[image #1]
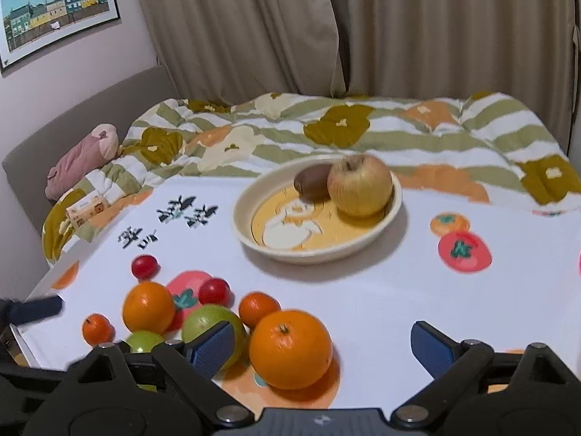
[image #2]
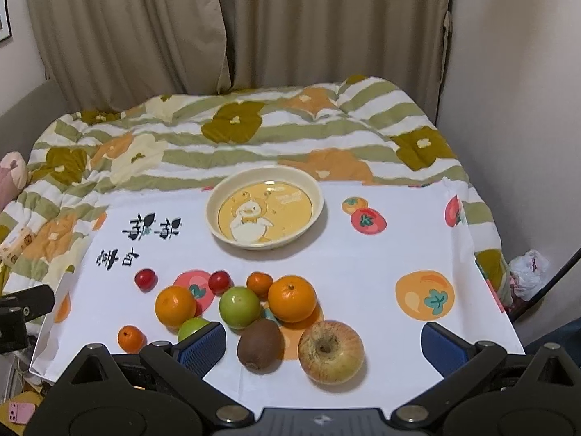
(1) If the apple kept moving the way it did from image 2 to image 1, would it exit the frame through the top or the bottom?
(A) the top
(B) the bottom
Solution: (A)
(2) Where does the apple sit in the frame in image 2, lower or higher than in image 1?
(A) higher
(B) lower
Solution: (B)
